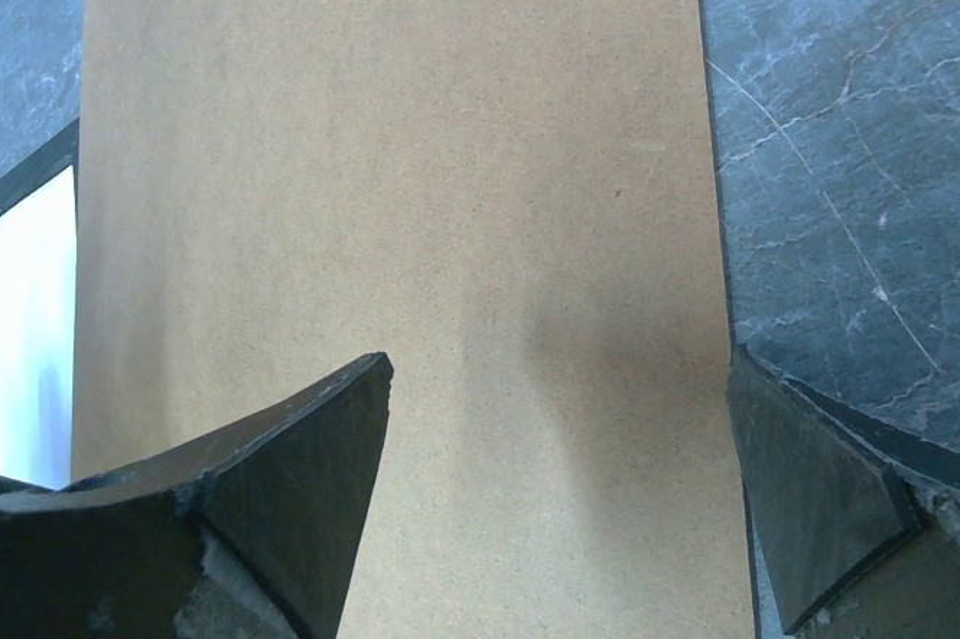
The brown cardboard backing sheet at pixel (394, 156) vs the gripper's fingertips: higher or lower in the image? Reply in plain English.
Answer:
In the image, the brown cardboard backing sheet at pixel (394, 156) appears higher than the gripper's fingertips.
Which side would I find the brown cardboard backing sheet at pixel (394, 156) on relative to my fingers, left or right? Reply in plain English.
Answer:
To line up with the brown cardboard backing sheet, the gripper must shift left.
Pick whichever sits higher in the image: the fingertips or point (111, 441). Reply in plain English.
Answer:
In the image, the fingertips appear higher than point (111, 441).
